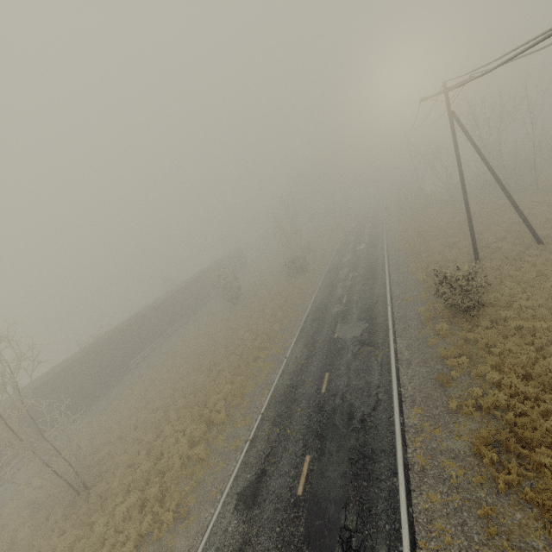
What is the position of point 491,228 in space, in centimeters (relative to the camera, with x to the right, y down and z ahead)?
(1890, -420, 2423)

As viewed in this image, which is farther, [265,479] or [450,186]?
[450,186]

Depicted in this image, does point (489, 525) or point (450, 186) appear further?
point (450, 186)

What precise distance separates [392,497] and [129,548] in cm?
1125

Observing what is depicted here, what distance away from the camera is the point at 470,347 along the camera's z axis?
13469 mm

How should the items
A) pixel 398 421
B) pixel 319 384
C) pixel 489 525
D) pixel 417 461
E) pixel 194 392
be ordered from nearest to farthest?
pixel 489 525
pixel 417 461
pixel 398 421
pixel 319 384
pixel 194 392

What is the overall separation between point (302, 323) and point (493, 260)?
14520 millimetres

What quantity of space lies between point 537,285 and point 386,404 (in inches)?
440

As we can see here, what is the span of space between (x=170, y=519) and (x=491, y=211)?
34.7 meters

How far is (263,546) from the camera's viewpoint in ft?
30.3

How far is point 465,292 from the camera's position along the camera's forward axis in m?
14.7

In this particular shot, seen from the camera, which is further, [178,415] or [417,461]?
[178,415]

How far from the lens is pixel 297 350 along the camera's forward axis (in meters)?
19.9

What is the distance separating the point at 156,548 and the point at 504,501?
12.7 m

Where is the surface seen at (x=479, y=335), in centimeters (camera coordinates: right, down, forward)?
(1038, 302, 1411)

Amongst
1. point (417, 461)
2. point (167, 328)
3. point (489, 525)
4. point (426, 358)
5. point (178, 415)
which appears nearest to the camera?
point (489, 525)

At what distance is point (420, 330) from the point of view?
53.3 feet

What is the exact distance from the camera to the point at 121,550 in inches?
452

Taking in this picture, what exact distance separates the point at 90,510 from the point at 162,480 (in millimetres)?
3844
